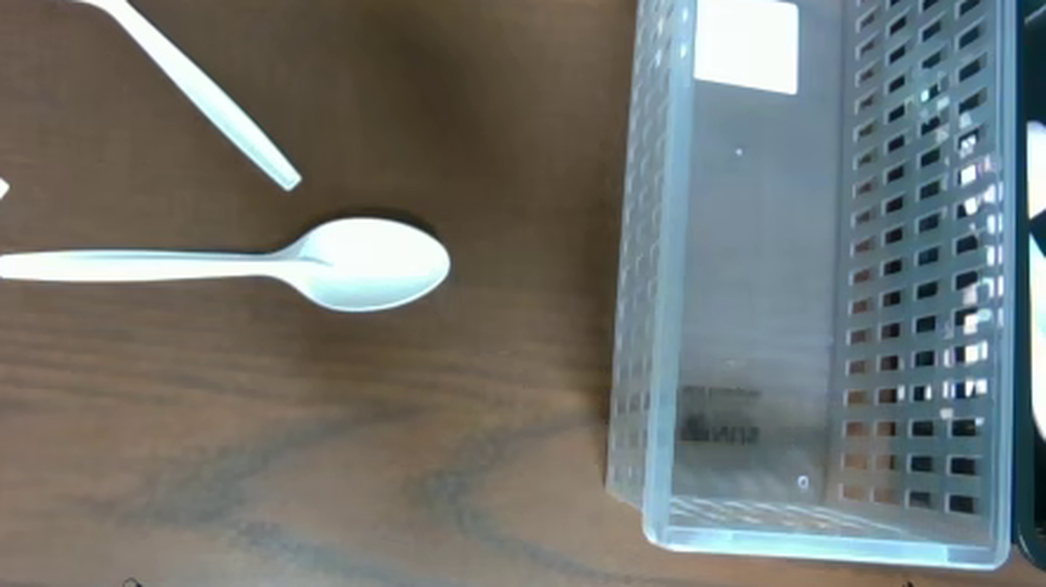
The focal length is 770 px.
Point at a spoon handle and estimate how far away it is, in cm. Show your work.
Location: (196, 86)
Edges: (118, 6), (296, 184)
Span in pixels = √((296 − 118)² + (184 − 6)²) = 252 px
Actual span ≈ 9.9 cm
Distance = focal length × actual span ÷ span in pixels = 770 × 9.9 ÷ 252 = 30.2 cm
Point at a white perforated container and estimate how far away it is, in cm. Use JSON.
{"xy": [813, 439], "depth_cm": 34.1}
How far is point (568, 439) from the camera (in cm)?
32.0
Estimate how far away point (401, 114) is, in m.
0.32
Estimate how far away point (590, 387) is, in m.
0.32
